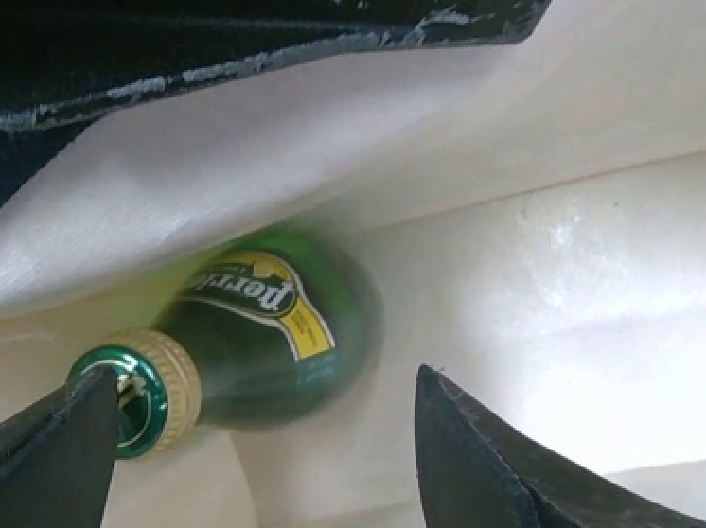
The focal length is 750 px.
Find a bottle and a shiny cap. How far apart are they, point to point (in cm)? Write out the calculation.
Bottle: at (267, 334), depth ~ 20.9 cm
Shiny cap: at (154, 368), depth ~ 16.0 cm
Gap across the image ~ 2.3 cm
Depth gap = 20.9 - 16.0 = 4.9 cm
Straight-line distance = sqrt(gap across the image**2 + depth gap**2) = sqrt(2.3**2 + 4.9**2) = 5.4 cm
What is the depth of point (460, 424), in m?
0.109
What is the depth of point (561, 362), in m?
0.311
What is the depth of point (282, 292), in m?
0.225
